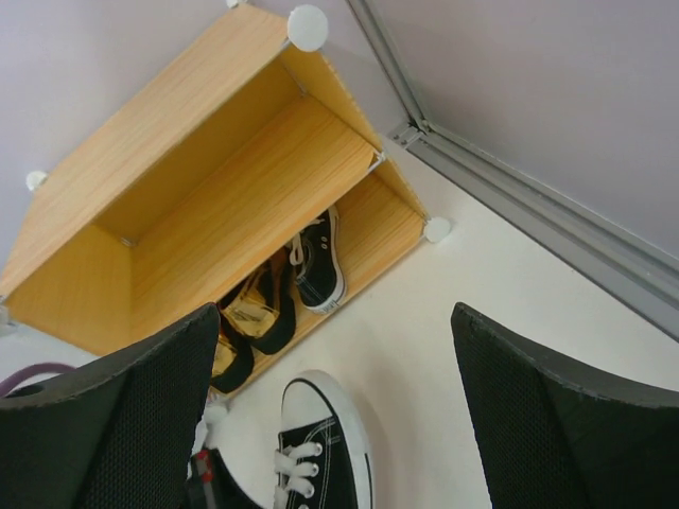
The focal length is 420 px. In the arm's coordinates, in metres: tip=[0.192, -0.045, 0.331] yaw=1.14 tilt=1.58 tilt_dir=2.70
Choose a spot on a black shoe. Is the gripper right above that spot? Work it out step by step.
Black shoe: at (319, 280)
Where the gripper would land: (540, 486)
Offset right in the image ~ -0.184 m
Offset up in the image ~ 0.254 m
Image right, in the arm's axes = (cos(yaw), sin(yaw)) = (cos(1.14), sin(1.14)) = (0.418, 0.909)
Image up, in the arm's axes = (-sin(yaw), cos(yaw)) = (-0.909, 0.418)
Move = offset right * image right + offset up * image up = -0.184 * (0.418, 0.909) + 0.254 * (-0.909, 0.418) = (-0.308, -0.061) m
New position = tip + move = (0.192, -0.045) + (-0.308, -0.061) = (-0.116, -0.106) m
Distance to move = sqrt((-0.308)**2 + (-0.061)**2) = 0.314 m
Lined up (within 0.02 m)? 0.314 >= 0.02, so no
